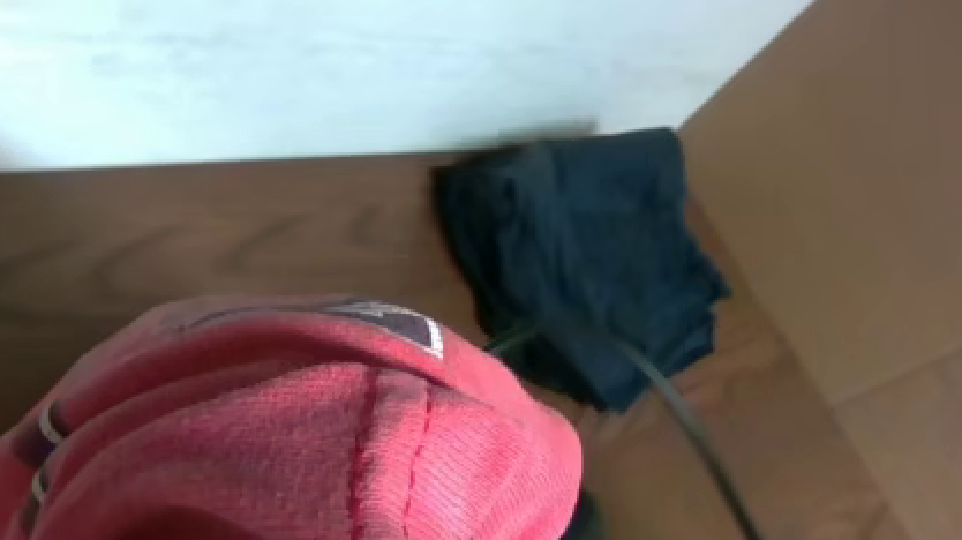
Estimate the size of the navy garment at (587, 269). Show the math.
Real span ≈ 26.7 cm
Edge pixels: (545, 141), (631, 399)
Span in pixels = √((631 - 545)² + (399 - 141)²) = 272 px
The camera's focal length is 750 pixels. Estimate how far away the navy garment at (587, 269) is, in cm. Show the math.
Distance = focal length × real span / span in pixels = 750 × 26.7 / 272 = 73.6 cm
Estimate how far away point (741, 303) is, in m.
0.94
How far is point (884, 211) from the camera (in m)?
0.83
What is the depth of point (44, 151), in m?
0.57
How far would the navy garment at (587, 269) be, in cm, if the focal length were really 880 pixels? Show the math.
Distance = focal length × real span / span in pixels = 880 × 26.7 / 272 = 86.4 cm
